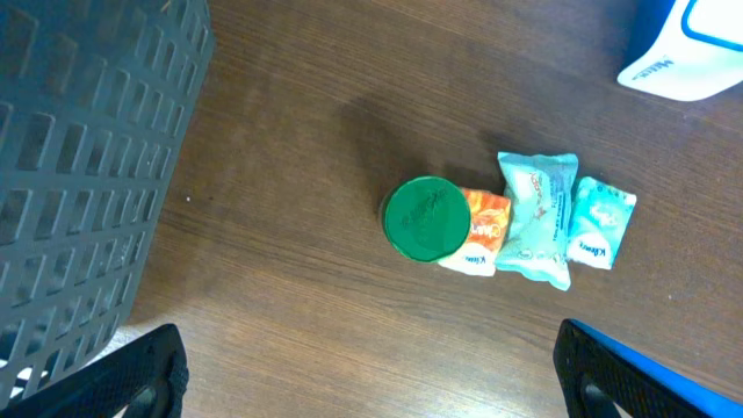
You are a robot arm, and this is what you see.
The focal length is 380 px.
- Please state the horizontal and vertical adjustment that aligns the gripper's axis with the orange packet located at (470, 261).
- 8.8 centimeters right; 11.9 centimeters down
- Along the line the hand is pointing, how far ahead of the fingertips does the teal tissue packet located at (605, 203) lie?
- about 24.0 centimeters
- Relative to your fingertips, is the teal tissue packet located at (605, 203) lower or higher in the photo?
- higher
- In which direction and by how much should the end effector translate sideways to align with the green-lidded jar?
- 3.9 centimeters right
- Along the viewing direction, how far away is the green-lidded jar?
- about 28.5 centimeters
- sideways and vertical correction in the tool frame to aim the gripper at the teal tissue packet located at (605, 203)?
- 21.3 centimeters right; 7.3 centimeters down
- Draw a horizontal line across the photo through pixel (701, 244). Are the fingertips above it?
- no
